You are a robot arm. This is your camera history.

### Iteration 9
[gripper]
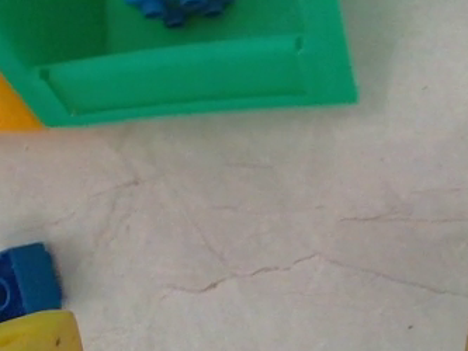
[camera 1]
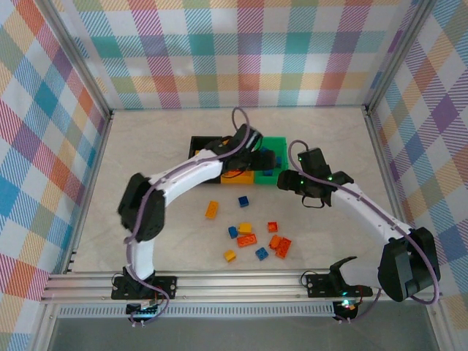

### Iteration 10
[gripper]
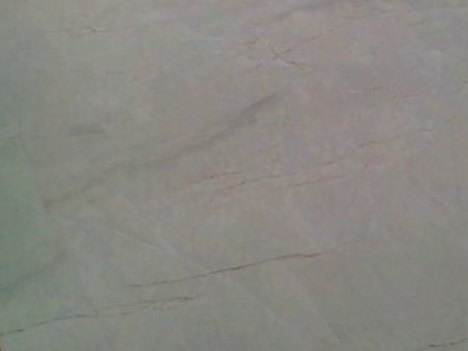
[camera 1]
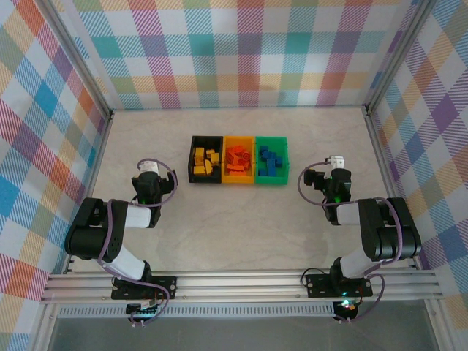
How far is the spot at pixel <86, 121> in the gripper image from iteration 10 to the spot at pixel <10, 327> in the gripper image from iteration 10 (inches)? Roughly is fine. 3 inches.
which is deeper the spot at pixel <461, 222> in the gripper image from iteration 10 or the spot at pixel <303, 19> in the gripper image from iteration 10 The spot at pixel <303, 19> in the gripper image from iteration 10.
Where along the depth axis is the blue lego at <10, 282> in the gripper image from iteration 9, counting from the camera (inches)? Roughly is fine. 9 inches.
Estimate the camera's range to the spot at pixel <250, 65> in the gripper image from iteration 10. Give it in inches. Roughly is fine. 9 inches.
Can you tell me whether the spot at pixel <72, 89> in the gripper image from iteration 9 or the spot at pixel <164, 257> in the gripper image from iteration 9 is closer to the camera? The spot at pixel <72, 89> in the gripper image from iteration 9.
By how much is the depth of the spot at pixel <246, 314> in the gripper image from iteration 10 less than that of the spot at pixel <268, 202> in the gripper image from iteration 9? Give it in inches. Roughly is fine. 2 inches.
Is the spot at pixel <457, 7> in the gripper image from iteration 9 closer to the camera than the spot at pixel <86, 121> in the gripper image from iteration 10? Yes.
